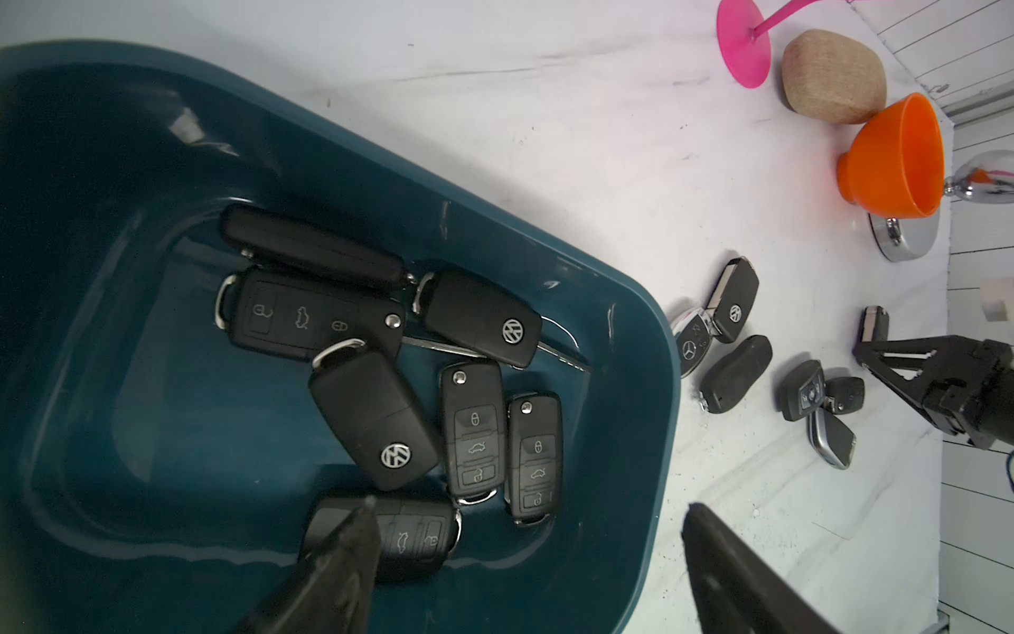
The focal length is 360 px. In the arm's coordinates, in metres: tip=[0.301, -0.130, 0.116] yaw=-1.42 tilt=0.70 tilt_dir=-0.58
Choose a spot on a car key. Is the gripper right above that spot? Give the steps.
Car key: at (367, 403)
Spot straight below the gripper: (442, 441)
Gap right in the image ≈ -0.032 m
Gap up in the image ≈ 0.020 m
Image right, in the arm's axes = (cos(yaw), sin(yaw)) = (cos(-1.42), sin(-1.42)) = (0.150, -0.989)
Image up, in the arm's axes = (-sin(yaw), cos(yaw)) = (0.989, 0.150)
Move = gap right × image right + gap up × image up = -0.032 × (0.150, -0.989) + 0.020 × (0.989, 0.150) = (0.015, 0.035) m
New position = tip + move = (0.301, -0.130) + (0.015, 0.035) = (0.316, -0.095) m
Length of the move = √(0.015² + 0.035²) = 0.038 m
Lined up (within 0.02 m)? 0.038 ≥ 0.02, so no
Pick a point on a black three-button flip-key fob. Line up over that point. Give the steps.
Black three-button flip-key fob: at (470, 381)
Spot straight below the gripper: (442, 441)
Gap right in the image ≈ 0.014 m
Gap up in the image ≈ 0.025 m
Image right, in the arm's axes = (cos(yaw), sin(yaw)) = (cos(-1.42), sin(-1.42)) = (0.150, -0.989)
Image up, in the arm's axes = (-sin(yaw), cos(yaw)) = (0.989, 0.150)
Move = gap right × image right + gap up × image up = 0.014 × (0.150, -0.989) + 0.025 × (0.989, 0.150) = (0.027, -0.010) m
New position = tip + move = (0.301, -0.130) + (0.027, -0.010) = (0.328, -0.140) m
Length of the move = √(0.027² + (-0.010)²) = 0.029 m
Lined up to begin with (within 0.02 m)? 0.029 ≥ 0.02, so no
